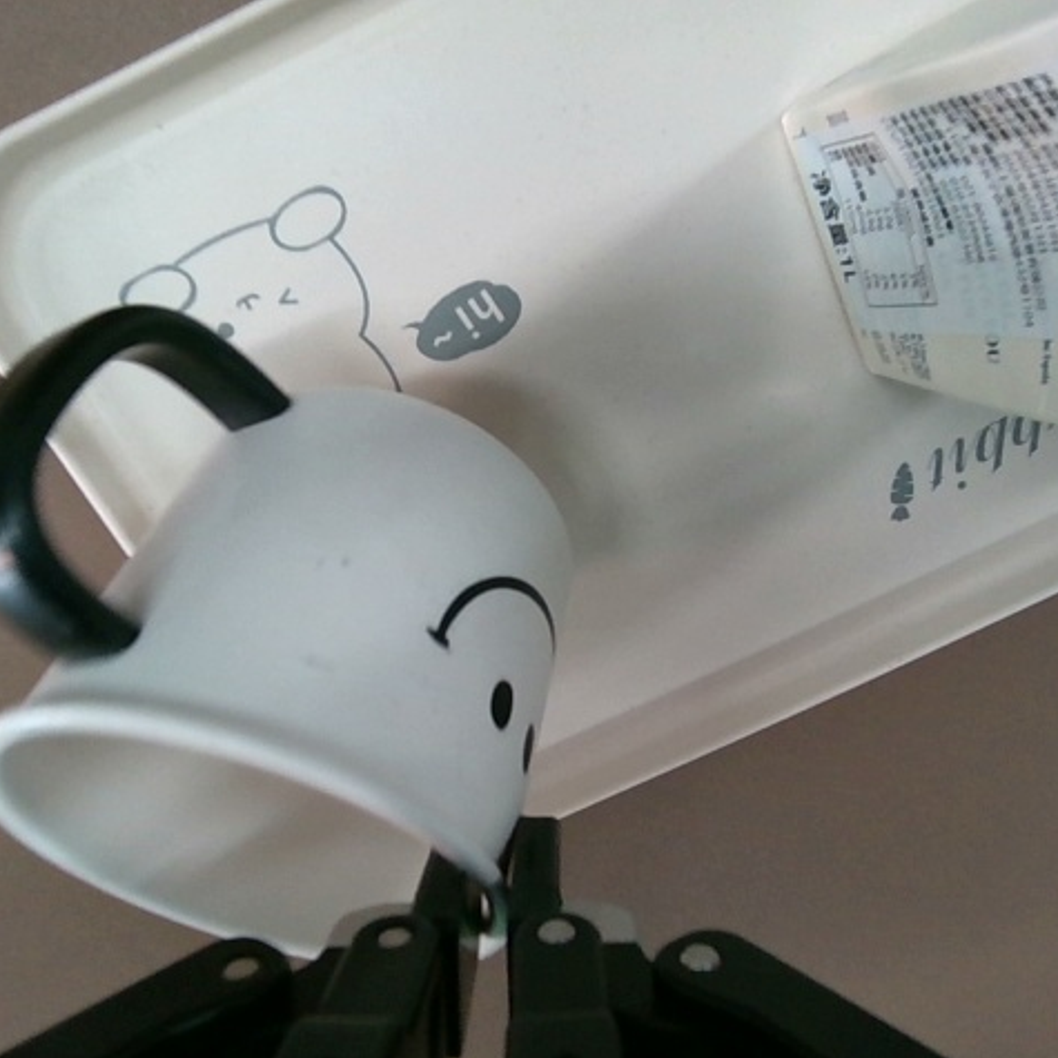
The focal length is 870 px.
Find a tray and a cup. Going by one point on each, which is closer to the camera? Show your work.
Tray: pixel (526, 214), depth ≈ 21.3 cm
Cup: pixel (292, 704), depth ≈ 11.3 cm
Depths: 11.3 < 21.3
Closer: cup
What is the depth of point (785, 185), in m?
0.22
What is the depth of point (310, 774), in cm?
11.1
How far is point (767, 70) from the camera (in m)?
0.21
